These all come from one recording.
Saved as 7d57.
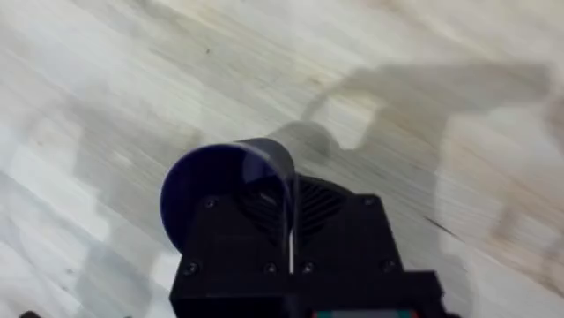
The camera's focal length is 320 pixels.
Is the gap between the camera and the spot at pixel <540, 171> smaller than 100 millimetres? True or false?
False
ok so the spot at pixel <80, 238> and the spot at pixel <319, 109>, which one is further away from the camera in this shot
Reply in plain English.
In terms of distance to the camera, between the spot at pixel <80, 238> and the spot at pixel <319, 109> the larger belongs to the spot at pixel <80, 238>.
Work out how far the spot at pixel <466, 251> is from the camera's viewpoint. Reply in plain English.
The camera sees the spot at pixel <466, 251> at a depth of 288 millimetres.
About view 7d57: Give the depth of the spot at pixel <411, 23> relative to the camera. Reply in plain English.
The spot at pixel <411, 23> sits 274 millimetres from the camera.
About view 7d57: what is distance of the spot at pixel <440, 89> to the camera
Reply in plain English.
The spot at pixel <440, 89> appears at a camera distance of 276 millimetres.
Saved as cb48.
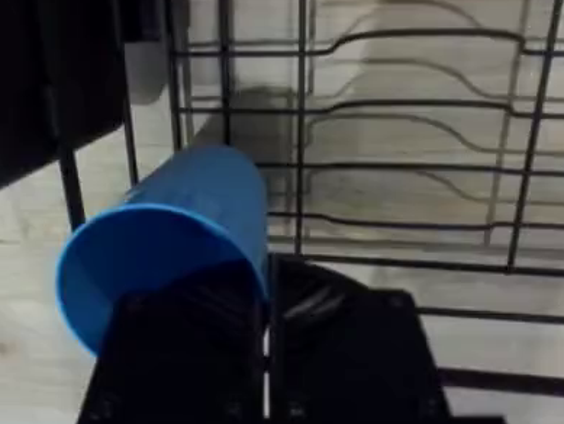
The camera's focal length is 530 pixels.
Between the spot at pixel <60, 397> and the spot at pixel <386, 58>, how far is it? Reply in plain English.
The segment joining the spot at pixel <386, 58> and the spot at pixel <60, 397> has a length of 318 millimetres.
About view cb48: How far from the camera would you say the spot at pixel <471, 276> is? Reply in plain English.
Along the camera's viewing axis, the spot at pixel <471, 276> is 305 millimetres out.
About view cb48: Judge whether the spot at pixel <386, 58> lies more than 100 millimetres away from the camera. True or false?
True
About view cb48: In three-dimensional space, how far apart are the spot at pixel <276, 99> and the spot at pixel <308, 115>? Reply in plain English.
The actual distance between the spot at pixel <276, 99> and the spot at pixel <308, 115> is close to 19 millimetres.
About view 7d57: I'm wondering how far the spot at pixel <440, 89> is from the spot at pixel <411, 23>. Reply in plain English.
A straight line from the spot at pixel <411, 23> to the spot at pixel <440, 89> would be 61 millimetres long.
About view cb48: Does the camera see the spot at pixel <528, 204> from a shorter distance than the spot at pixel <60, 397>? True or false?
True
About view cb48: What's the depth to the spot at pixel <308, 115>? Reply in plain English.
The spot at pixel <308, 115> lies at roughly 279 millimetres from the camera.
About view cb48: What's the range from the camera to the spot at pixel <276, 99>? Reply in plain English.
The estimated depth of the spot at pixel <276, 99> from the camera is 278 millimetres.
